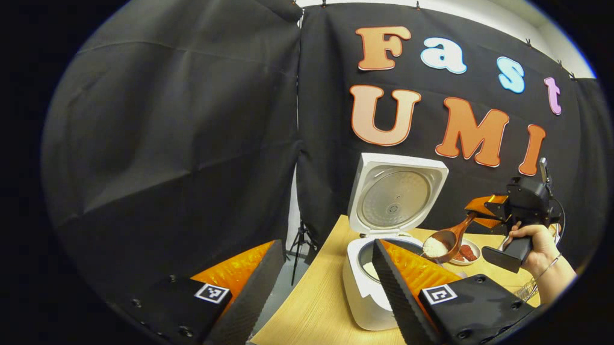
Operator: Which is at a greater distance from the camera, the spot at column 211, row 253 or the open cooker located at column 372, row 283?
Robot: The spot at column 211, row 253 is more distant.
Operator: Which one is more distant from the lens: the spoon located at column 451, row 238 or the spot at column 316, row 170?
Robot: Probably the spot at column 316, row 170.
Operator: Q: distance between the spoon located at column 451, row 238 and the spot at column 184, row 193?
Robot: About 0.661 m, straight-line.
